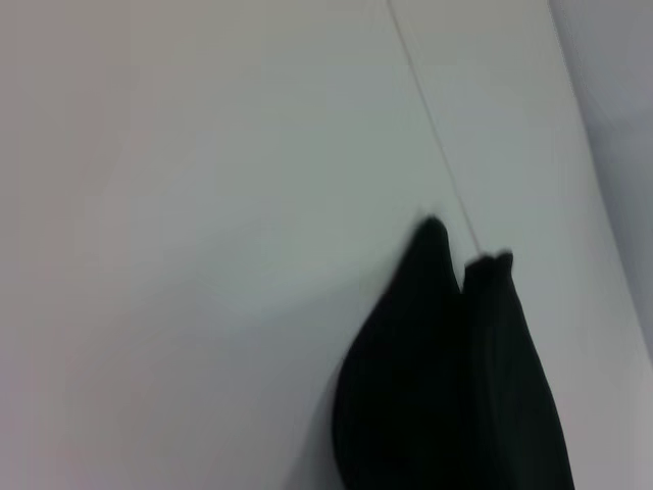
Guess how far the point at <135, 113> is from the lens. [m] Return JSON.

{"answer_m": 0.158}

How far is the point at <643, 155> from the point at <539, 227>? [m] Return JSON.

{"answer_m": 0.455}

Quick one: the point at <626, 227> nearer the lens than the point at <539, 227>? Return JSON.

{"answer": false}

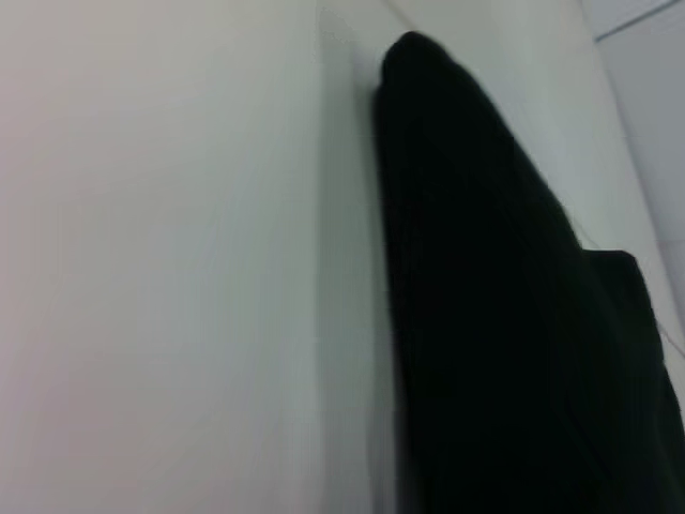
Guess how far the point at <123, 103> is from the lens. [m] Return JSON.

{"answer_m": 0.164}

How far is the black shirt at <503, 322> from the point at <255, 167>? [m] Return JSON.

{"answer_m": 0.093}

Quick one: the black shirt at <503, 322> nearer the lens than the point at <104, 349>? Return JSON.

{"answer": false}

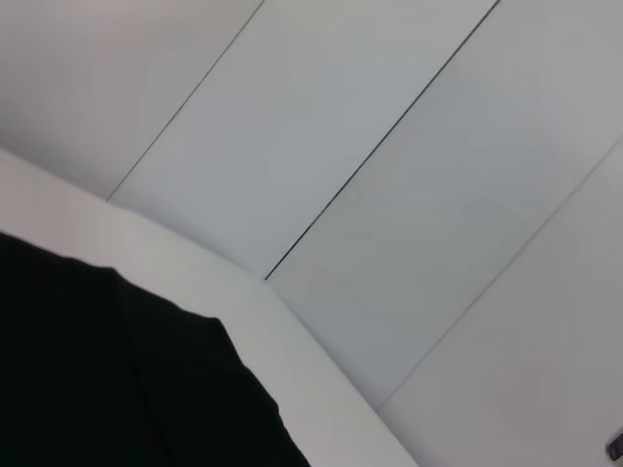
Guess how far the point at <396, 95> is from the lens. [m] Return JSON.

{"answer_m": 1.235}

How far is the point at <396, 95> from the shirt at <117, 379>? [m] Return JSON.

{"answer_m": 0.891}

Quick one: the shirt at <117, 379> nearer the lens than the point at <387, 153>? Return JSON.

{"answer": true}

